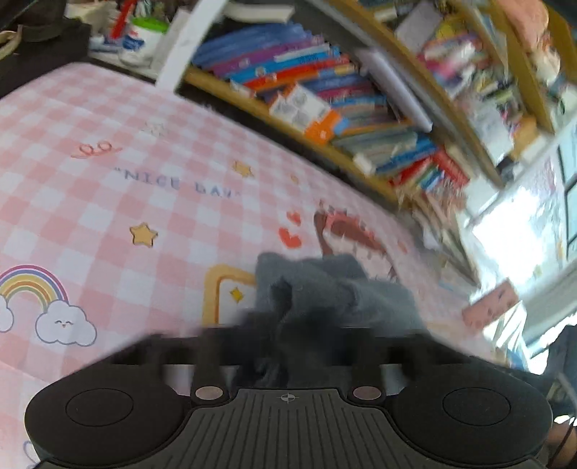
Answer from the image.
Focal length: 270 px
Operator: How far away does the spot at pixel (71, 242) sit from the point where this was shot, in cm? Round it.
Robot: around 16 cm
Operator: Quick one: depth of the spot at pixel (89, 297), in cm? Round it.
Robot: around 15 cm
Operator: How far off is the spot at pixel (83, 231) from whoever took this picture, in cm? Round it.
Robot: around 17 cm
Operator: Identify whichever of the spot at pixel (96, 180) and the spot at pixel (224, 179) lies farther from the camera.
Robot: the spot at pixel (224, 179)
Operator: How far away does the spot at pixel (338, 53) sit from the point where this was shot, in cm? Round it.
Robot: around 45 cm
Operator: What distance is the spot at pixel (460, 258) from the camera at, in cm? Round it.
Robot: around 58 cm
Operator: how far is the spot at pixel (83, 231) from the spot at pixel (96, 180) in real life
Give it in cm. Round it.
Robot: around 6 cm
